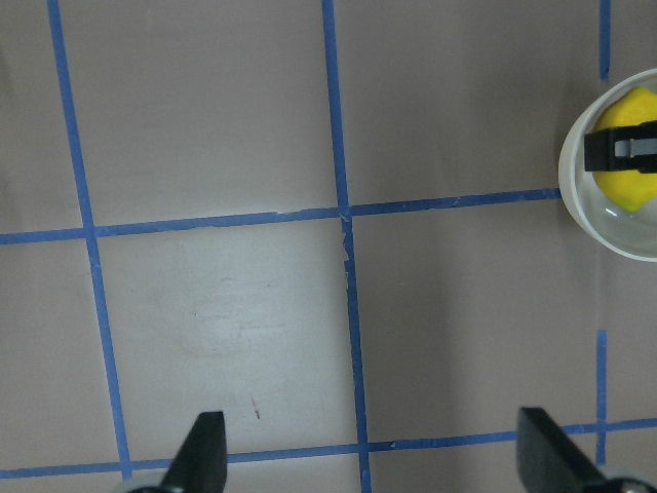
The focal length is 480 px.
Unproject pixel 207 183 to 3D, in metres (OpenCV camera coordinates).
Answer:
(-0.119, -0.057, 0.444)

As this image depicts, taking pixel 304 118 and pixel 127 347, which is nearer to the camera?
pixel 304 118

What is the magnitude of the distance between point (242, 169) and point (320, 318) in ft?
0.529

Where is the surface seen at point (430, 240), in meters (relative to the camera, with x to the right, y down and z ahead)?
(0.089, -0.004, 0.457)

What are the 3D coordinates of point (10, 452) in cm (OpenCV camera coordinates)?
(-34.3, 21.8, 50.1)

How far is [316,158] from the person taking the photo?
17.34 inches

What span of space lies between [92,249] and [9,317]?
11.3cm

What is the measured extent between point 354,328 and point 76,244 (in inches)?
10.94

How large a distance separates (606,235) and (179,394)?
0.444 meters

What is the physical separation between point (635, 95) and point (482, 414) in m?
0.328

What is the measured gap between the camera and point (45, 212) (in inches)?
17.69

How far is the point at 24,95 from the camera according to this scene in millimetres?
427

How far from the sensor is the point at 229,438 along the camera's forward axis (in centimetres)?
49.6

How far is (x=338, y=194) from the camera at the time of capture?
0.447m

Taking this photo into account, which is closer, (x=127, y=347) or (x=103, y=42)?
(x=103, y=42)

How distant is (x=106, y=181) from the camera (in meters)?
0.444

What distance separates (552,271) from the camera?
1.524 ft

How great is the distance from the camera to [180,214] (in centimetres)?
45.0

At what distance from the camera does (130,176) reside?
17.42 inches

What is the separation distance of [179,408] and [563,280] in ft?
1.324
